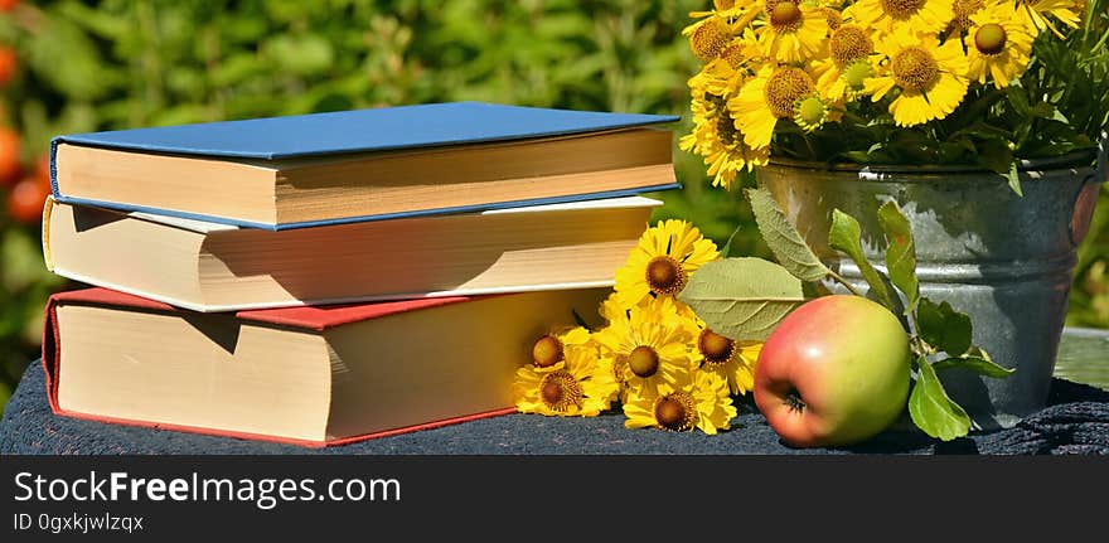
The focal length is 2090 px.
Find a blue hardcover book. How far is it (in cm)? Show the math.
Pixel: (368, 163)
Edges: (51, 173), (671, 153)
Span in the image = √((671 - 51)² + (173 - 153)²) = 620 px
Real span ≈ 25.1 cm
Depth = focal length × real span / span in the image = 2090 × 25.1 / 620 = 84.6 cm
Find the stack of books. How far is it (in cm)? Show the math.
Pixel: (335, 263)
Edges: (48, 314), (673, 188)
Span in the image = √((673 - 48)² + (314 - 188)²) = 638 px
Real span ≈ 25.6 cm
Depth = focal length × real span / span in the image = 2090 × 25.6 / 638 = 83.9 cm
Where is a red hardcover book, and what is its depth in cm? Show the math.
Pixel: (296, 364)
Edges: (47, 372), (591, 323)
Span in the image = √((591 - 47)² + (372 - 323)²) = 546 px
Real span ≈ 21.9 cm
Depth = focal length × real span / span in the image = 2090 × 21.9 / 546 = 83.8 cm
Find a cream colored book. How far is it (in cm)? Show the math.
Pixel: (345, 252)
Edges: (48, 262), (638, 237)
Span in the image = √((638 - 48)² + (262 - 237)²) = 591 px
Real span ≈ 23.7 cm
Depth = focal length × real span / span in the image = 2090 × 23.7 / 591 = 83.8 cm
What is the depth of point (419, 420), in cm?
83.9
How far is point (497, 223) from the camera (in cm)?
84.5
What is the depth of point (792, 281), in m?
0.825
